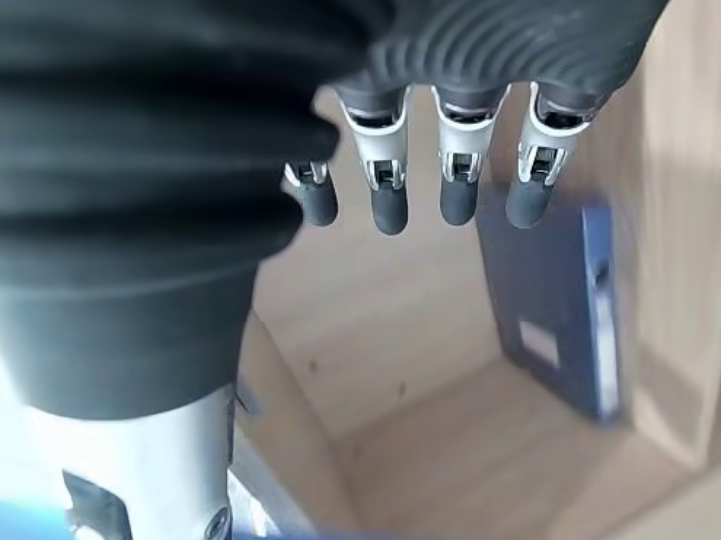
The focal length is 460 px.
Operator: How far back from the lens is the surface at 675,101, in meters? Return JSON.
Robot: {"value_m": 0.383}
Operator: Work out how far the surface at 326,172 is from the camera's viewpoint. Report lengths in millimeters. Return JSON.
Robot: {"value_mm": 165}
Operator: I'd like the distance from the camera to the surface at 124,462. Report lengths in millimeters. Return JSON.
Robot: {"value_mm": 67}
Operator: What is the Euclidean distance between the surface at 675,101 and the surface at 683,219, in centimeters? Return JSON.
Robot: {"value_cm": 10.0}
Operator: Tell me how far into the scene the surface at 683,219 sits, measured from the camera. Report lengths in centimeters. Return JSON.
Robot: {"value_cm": 40.9}
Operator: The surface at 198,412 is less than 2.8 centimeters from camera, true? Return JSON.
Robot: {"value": false}
